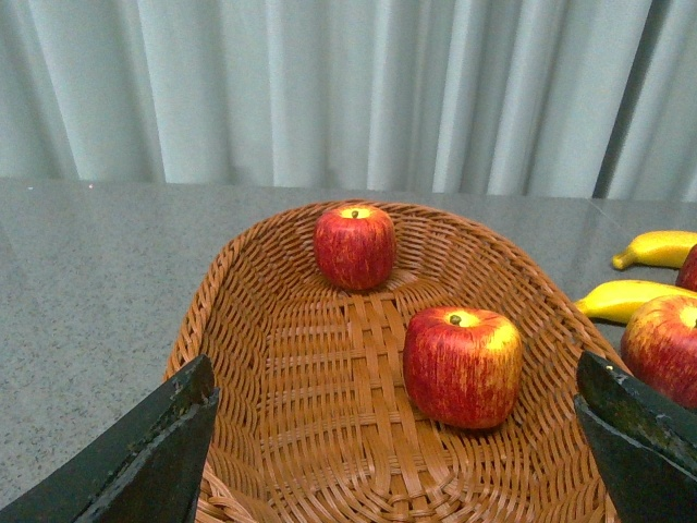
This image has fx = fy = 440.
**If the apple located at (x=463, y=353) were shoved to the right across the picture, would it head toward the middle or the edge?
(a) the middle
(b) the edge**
b

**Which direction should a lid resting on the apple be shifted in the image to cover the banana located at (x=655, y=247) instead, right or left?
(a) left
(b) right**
b

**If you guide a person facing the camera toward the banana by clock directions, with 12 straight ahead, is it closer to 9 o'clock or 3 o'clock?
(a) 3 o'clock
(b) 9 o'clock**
b

